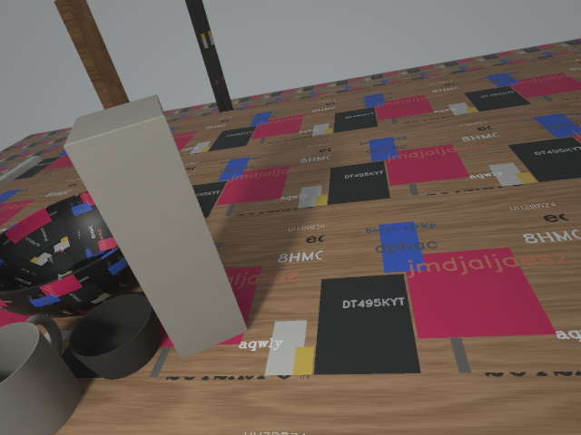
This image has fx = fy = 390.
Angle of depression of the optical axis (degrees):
32°
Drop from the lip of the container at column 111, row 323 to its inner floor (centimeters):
3.3 cm
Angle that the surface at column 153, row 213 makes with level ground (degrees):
90°
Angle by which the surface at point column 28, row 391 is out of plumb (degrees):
1°
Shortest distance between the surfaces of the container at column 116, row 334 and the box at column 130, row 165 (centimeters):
1.1 cm
